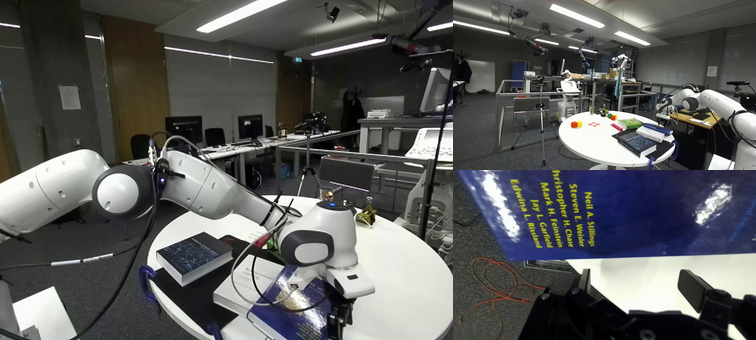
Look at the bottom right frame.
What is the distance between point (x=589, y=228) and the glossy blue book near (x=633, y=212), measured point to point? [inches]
About 1.3 inches, straight-line.

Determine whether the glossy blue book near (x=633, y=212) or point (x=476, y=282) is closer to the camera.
The nearer one is the glossy blue book near (x=633, y=212).

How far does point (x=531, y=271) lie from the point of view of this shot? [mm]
1021 millimeters.

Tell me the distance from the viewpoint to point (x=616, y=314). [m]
0.085 meters, roughly.

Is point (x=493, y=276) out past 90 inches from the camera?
No.

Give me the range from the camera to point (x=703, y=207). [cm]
About 10.5 centimeters from the camera.

